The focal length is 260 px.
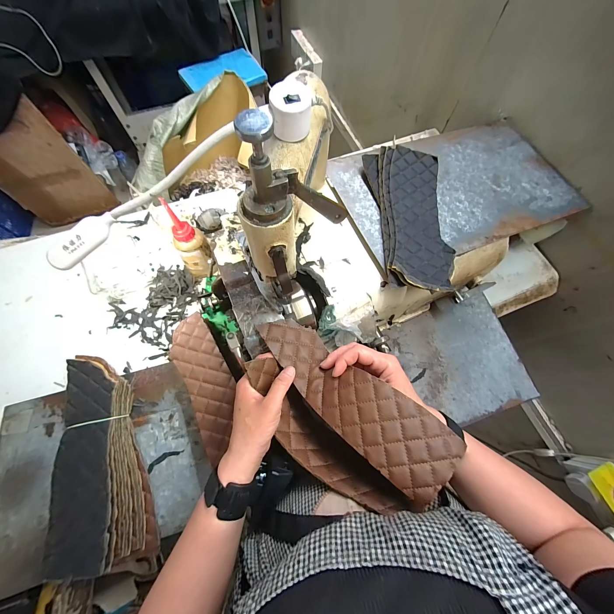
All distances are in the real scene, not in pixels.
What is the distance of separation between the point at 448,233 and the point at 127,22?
140.3 cm

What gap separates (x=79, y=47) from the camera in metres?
0.974

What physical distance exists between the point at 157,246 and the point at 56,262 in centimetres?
28.5

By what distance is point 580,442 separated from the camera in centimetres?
62.0

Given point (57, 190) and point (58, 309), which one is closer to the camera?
point (58, 309)

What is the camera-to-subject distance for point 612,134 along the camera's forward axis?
0.396 metres

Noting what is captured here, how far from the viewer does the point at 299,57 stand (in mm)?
1125

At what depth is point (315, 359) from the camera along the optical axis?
0.345 m

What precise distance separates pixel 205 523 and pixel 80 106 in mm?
2011

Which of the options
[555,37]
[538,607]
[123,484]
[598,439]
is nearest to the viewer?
[538,607]

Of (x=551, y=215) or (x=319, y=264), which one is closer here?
(x=319, y=264)

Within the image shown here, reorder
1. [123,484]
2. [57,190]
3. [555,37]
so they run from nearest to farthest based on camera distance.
[123,484] → [555,37] → [57,190]

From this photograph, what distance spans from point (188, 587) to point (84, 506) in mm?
214

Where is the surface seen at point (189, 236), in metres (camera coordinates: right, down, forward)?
(-0.198, -0.118, 0.434)

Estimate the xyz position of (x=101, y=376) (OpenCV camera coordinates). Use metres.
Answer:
(-0.313, 0.106, 0.393)

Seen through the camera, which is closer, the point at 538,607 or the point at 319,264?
the point at 538,607

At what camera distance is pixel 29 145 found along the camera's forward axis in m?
1.089

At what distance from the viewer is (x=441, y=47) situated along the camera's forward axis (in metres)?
0.597

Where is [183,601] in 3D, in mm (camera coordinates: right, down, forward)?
(-113, 269, 236)

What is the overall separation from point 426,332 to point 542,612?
0.384m

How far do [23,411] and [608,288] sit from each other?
1.030 metres

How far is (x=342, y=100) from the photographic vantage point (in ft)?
3.386

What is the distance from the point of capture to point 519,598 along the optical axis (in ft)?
0.502
